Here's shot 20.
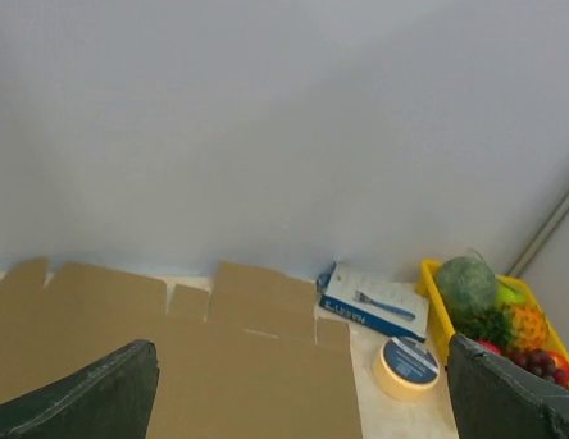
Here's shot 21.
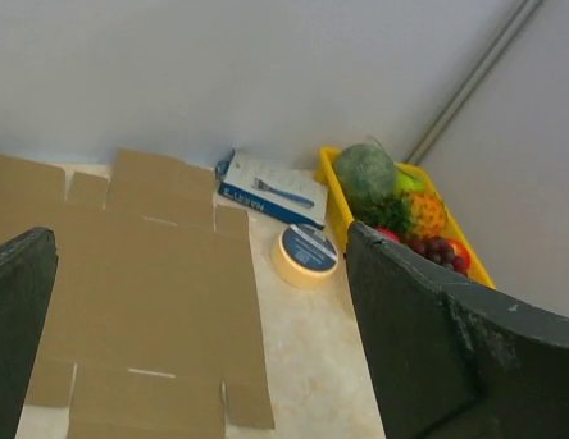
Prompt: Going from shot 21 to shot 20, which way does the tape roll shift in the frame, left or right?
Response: Right.

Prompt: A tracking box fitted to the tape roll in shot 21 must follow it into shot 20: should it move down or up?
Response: Down.

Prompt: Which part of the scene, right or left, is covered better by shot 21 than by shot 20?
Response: Right.

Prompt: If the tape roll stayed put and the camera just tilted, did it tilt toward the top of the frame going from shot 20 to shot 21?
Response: No.

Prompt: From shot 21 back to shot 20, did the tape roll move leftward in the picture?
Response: No.

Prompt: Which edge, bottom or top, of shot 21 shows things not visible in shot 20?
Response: Bottom.

